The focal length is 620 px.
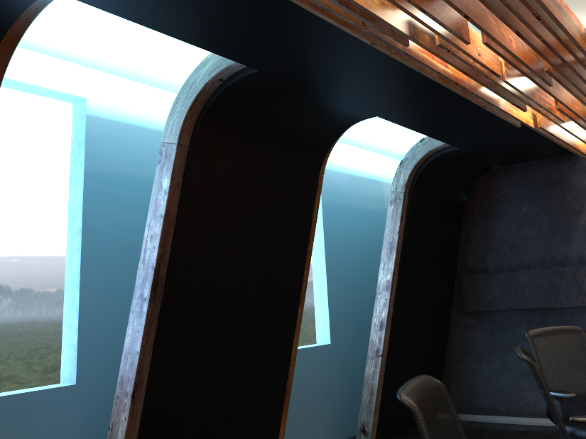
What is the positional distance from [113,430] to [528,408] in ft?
16.8

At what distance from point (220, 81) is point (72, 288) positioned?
6.79ft

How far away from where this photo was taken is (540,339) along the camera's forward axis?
5.00 m

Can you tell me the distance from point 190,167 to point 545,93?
2.89 m

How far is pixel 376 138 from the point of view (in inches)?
320

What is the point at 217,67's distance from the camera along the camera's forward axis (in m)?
4.12

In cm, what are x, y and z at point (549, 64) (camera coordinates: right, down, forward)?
(170, -102, 398)

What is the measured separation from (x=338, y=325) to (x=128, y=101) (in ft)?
12.2

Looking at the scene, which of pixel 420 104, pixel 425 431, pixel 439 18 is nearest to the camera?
pixel 425 431

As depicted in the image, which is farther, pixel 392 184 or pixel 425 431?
pixel 392 184

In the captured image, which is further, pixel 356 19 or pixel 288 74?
pixel 288 74

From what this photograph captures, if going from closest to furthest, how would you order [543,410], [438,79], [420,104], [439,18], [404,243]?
[439,18], [438,79], [420,104], [404,243], [543,410]

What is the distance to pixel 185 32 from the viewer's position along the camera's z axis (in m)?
3.39

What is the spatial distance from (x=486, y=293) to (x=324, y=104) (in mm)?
4212

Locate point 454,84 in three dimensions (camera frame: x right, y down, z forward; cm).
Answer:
(113, -94, 426)

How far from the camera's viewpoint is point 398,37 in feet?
10.9

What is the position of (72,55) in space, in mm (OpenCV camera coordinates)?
(-1769, -1314, 4936)

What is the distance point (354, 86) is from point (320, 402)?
4.05 metres

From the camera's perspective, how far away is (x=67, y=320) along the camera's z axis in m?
5.03

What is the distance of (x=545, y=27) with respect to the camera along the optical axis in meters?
3.27

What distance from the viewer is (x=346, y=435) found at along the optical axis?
7505mm

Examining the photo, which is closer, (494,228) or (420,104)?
(420,104)

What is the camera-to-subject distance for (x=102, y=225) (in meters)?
5.18
